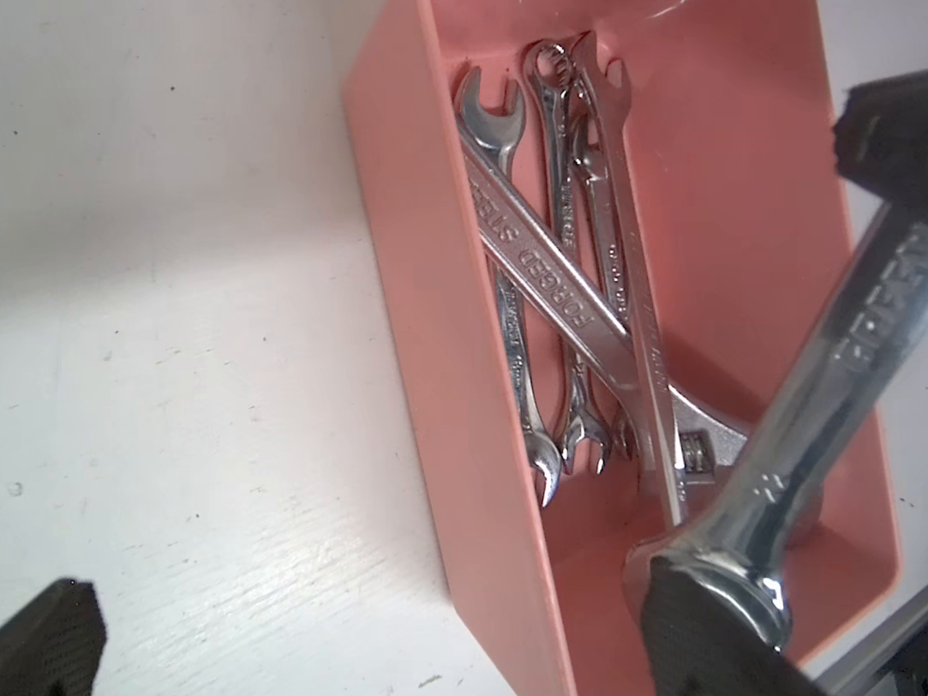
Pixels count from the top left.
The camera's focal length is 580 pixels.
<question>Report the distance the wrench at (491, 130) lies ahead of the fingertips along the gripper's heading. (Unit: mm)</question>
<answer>179 millimetres.</answer>
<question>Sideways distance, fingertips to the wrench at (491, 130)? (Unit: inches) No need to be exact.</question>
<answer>2 inches right.</answer>
